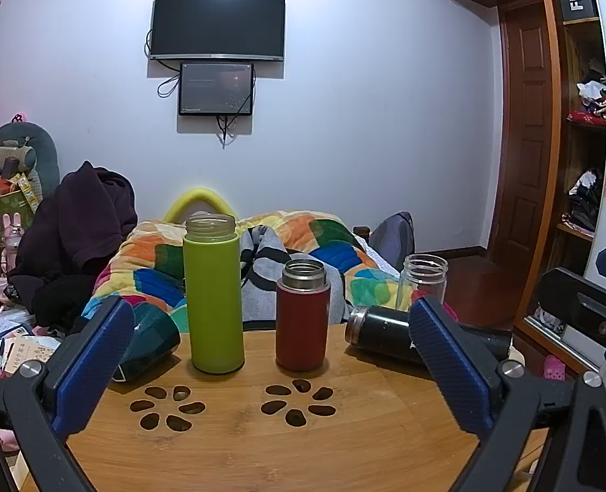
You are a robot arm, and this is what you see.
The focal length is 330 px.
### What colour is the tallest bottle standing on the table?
The tallest bottle standing on the table is green.

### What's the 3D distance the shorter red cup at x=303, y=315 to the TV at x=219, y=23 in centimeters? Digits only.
173.1

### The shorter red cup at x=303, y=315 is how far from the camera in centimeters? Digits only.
35.4

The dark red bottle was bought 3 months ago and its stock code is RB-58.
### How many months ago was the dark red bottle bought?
The dark red bottle was bought 3 months ago.

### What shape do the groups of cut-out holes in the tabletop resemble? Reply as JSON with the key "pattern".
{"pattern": "flower"}

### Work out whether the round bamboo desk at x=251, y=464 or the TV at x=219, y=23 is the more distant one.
TV

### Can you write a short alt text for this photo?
Two gripper jaws frame a wooden table holding several bottles and a jar, with a bed and wall-mounted screens behind.

